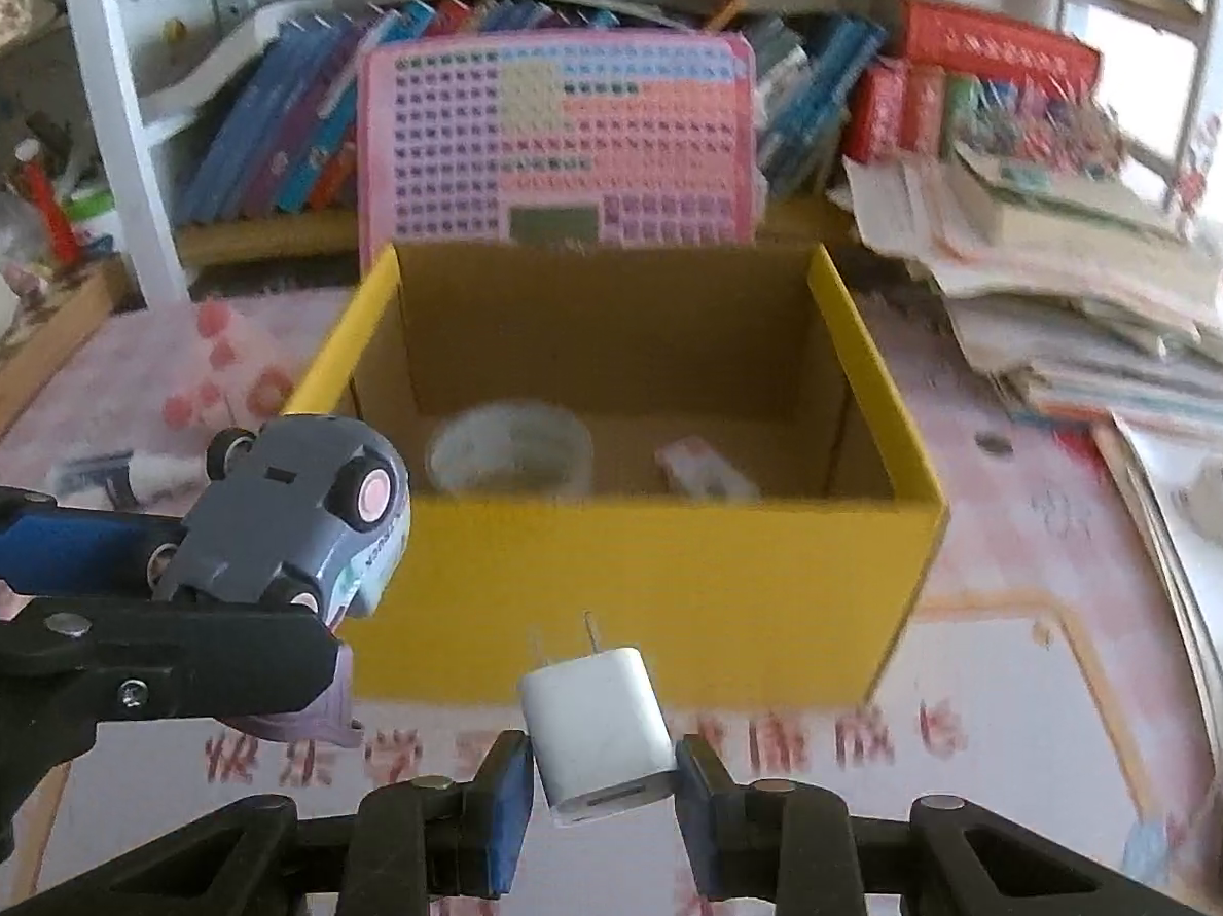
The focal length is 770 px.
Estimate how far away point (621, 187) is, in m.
0.547
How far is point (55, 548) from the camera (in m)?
0.128
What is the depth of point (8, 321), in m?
0.505
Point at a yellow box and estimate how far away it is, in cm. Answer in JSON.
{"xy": [656, 553], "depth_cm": 24.9}
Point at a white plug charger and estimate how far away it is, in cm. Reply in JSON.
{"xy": [596, 733], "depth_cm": 14.0}
